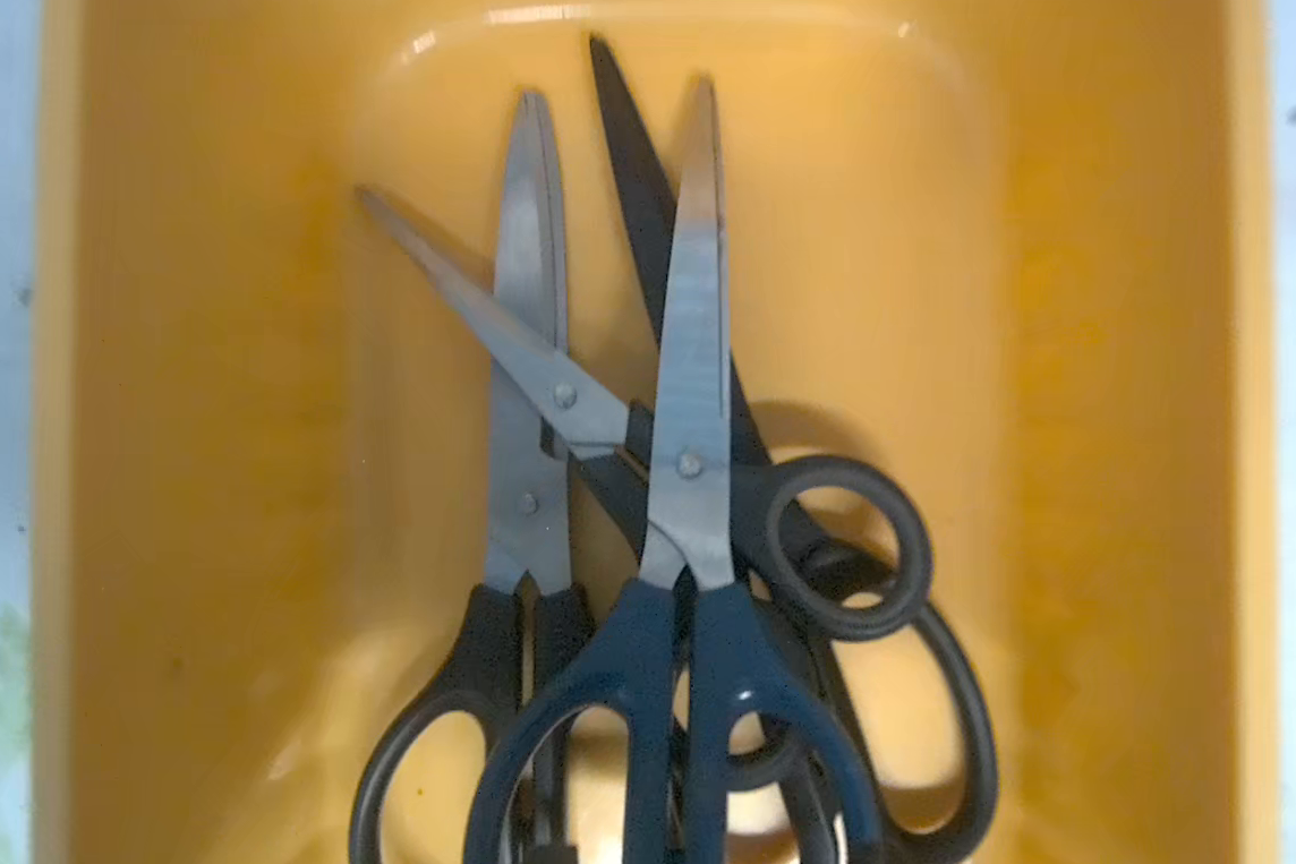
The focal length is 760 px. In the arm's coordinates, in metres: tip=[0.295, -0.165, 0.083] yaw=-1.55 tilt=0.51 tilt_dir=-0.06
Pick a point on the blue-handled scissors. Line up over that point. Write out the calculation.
Blue-handled scissors: at (617, 676)
Where the gripper would land: (708, 787)
Error right in the image ≈ -0.014 m
Error up in the image ≈ 0.013 m
Image right, in the arm's axes = (cos(yaw), sin(yaw)) = (cos(-1.55), sin(-1.55)) = (0.021, -1.000)
Image up, in the arm's axes = (-sin(yaw), cos(yaw)) = (1.000, 0.021)
Move = error right · image right + error up · image up = -0.014 · (0.021, -1.000) + 0.013 · (1.000, 0.021) = (0.013, 0.014) m
Target = tip + move = (0.295, -0.165) + (0.013, 0.014) = (0.308, -0.151) m
Length of the move = √(0.013² + 0.014²) = 0.019 m
Lined up before the move (within 0.02 m)? 0.019 < 0.02, so yes
